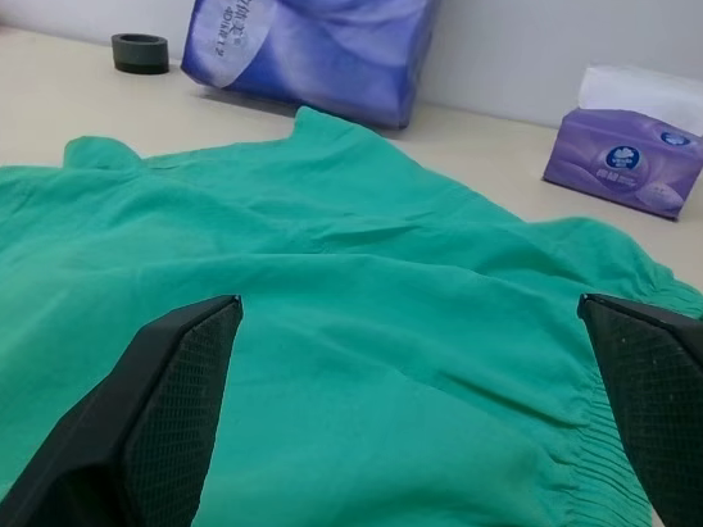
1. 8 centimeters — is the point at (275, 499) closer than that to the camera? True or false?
False
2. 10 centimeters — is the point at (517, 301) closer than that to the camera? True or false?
False
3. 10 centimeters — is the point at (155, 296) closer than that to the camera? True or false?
False
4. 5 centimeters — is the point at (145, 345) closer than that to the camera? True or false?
False
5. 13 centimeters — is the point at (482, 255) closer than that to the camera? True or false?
False
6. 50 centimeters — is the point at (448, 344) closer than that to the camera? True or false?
True
